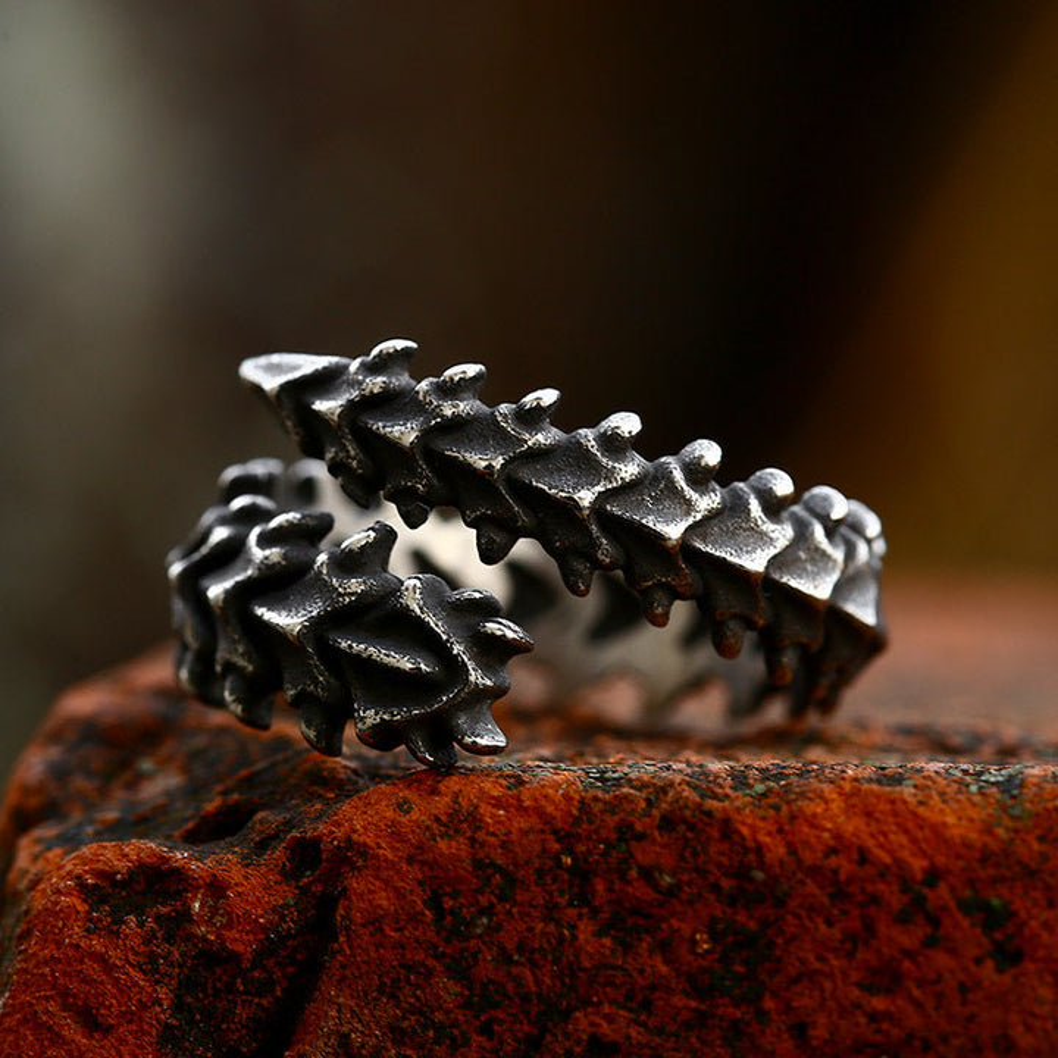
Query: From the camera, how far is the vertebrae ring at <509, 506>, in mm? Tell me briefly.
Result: Roughly 54 mm from the viewpoint.
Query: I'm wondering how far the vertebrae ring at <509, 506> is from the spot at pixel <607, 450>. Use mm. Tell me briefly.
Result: 4 mm or so.
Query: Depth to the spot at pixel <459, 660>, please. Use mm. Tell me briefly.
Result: Estimated at 52 mm.
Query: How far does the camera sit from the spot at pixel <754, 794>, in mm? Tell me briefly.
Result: It's roughly 51 mm from the lens.
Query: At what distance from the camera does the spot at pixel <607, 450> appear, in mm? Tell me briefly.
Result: It's about 54 mm away.
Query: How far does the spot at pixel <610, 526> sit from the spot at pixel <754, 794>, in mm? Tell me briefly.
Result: Estimated: 9 mm.
